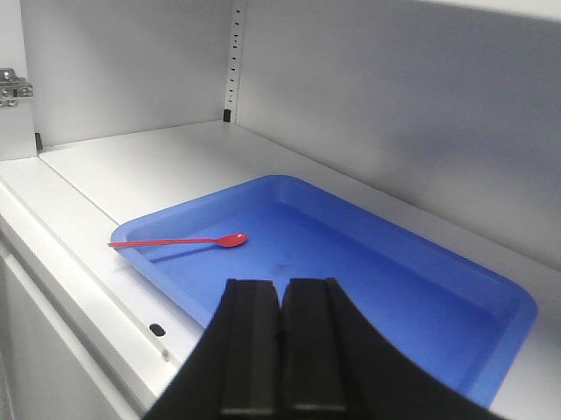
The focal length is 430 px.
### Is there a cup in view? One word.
No

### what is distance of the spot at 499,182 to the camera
0.54m

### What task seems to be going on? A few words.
Picking up a spoon from a tray

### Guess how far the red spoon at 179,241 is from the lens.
0.42m

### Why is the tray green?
The tray is blue, not green.

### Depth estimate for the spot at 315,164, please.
0.70m

